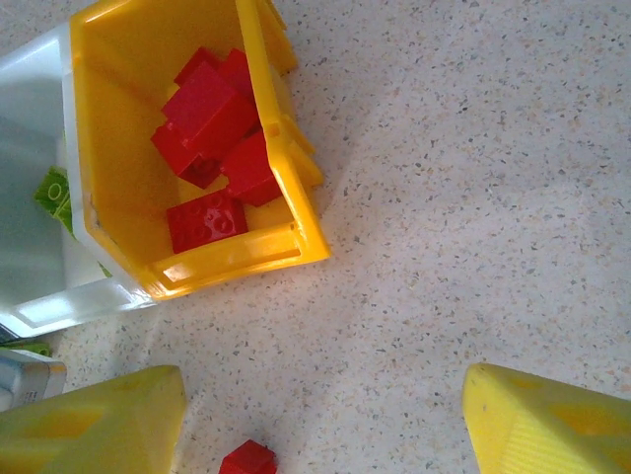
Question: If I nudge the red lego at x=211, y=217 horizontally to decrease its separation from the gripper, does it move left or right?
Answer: right

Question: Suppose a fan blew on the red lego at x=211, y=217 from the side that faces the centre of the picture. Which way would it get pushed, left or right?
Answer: left

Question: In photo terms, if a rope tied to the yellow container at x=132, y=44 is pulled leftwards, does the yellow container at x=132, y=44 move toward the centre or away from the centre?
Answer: away from the centre

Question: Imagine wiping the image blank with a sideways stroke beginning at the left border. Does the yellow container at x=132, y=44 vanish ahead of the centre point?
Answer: yes

